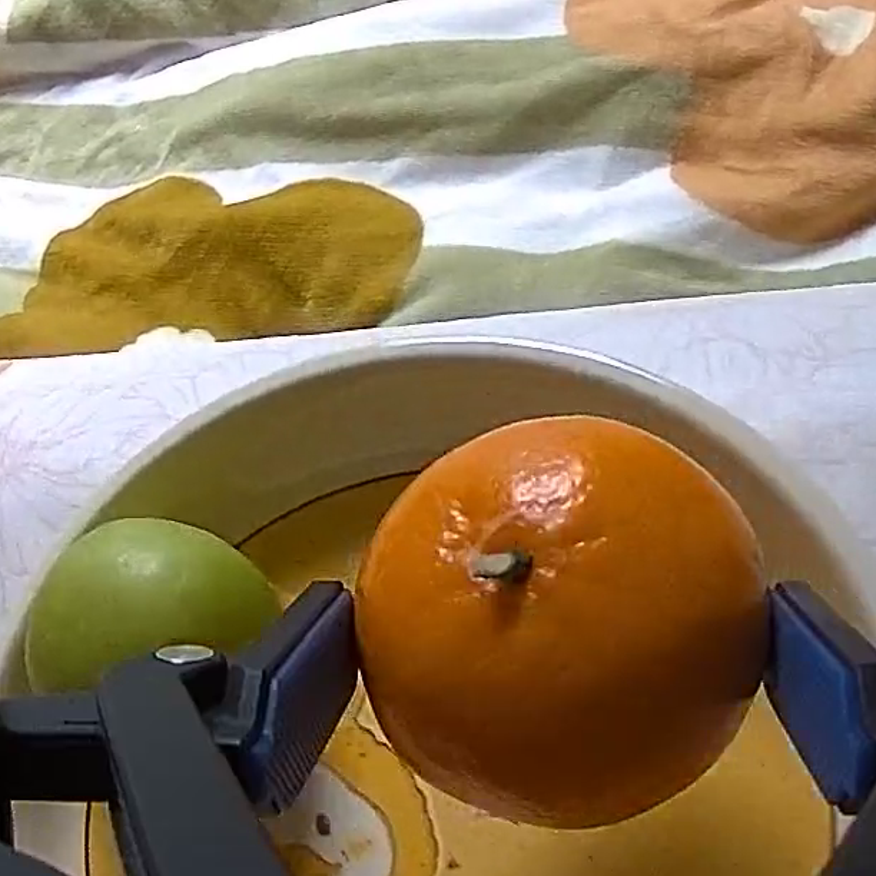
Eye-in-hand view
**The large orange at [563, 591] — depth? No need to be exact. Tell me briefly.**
Close to 12 cm.

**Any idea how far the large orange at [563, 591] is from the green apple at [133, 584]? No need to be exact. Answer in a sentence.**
They're about 11 cm apart.

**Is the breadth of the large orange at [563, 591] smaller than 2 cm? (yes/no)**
No

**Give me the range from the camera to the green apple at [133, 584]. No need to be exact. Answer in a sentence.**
I'd estimate 19 cm.

